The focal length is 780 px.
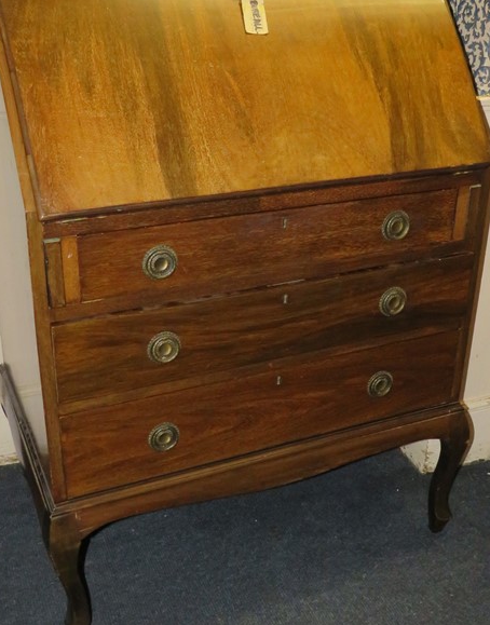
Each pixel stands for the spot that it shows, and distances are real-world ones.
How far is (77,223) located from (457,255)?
88cm

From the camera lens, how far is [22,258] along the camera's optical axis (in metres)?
1.56

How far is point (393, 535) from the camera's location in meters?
2.14

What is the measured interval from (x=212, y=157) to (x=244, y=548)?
1105 mm

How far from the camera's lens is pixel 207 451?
1705mm

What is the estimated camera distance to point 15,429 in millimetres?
2005

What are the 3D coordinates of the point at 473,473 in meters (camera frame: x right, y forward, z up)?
(0.69, 2.41, -0.49)

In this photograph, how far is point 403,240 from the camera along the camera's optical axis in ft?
5.57

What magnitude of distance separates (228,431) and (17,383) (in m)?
0.63

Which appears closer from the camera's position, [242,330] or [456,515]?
[242,330]

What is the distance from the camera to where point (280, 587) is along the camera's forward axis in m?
1.96

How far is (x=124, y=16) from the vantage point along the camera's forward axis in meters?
1.48

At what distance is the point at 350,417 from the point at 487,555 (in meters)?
0.60

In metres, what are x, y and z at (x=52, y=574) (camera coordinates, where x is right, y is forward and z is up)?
(-0.48, 1.98, -0.66)

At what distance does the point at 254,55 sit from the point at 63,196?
50cm

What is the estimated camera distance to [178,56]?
1489 millimetres

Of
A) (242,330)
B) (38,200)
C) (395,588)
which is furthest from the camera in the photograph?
(395,588)

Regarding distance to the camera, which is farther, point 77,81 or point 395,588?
point 395,588

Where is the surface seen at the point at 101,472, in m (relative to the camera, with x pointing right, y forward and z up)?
(-0.29, 1.61, -0.33)

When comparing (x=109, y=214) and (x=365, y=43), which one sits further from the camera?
(x=365, y=43)

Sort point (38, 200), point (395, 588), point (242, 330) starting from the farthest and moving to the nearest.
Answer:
1. point (395, 588)
2. point (242, 330)
3. point (38, 200)

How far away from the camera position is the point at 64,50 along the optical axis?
1.42 meters

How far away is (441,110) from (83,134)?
2.56ft
